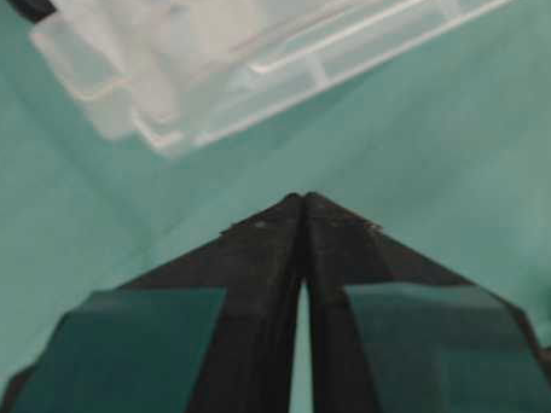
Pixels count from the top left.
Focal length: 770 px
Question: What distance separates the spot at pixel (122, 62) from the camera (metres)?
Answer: approx. 0.348m

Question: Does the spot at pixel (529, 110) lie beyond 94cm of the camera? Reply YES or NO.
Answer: NO

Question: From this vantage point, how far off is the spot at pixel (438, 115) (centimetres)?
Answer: approx. 42.5cm

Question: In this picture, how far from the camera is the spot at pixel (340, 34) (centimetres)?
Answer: approx. 38.6cm

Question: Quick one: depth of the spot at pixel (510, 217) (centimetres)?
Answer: approx. 47.1cm

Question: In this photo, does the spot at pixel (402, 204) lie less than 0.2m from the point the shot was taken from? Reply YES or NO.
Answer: NO

